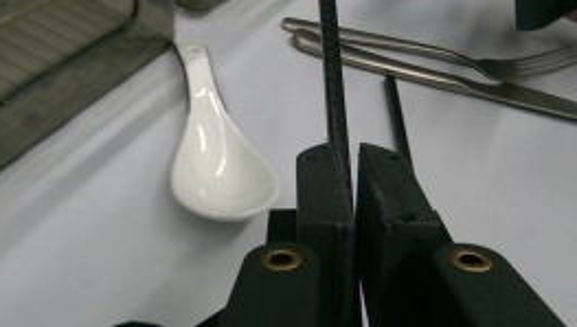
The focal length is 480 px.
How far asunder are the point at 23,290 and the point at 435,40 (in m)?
0.28

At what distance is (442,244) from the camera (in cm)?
7.5

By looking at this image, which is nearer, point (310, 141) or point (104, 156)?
point (104, 156)

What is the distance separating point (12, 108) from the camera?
18.6 cm

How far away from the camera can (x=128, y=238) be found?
189mm

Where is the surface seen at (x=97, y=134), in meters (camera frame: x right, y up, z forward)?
(-0.087, 0.013, 0.220)

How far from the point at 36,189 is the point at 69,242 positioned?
0.098 ft

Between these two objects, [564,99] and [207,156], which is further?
[564,99]

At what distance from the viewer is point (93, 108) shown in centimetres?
22.9

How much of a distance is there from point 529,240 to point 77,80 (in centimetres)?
22.0

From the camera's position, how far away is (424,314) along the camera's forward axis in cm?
7.5

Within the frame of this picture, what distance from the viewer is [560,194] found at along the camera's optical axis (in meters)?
0.24

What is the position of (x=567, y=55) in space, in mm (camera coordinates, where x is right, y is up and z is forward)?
(199, 77, 330)

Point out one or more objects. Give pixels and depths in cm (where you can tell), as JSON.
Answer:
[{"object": "black chopstick", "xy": [330, 77]}, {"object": "spoon", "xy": [216, 159], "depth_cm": 21.0}]

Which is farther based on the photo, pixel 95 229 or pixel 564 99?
pixel 564 99

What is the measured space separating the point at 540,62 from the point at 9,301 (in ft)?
1.07

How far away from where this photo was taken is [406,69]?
0.28m

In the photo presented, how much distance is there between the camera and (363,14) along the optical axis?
327 millimetres
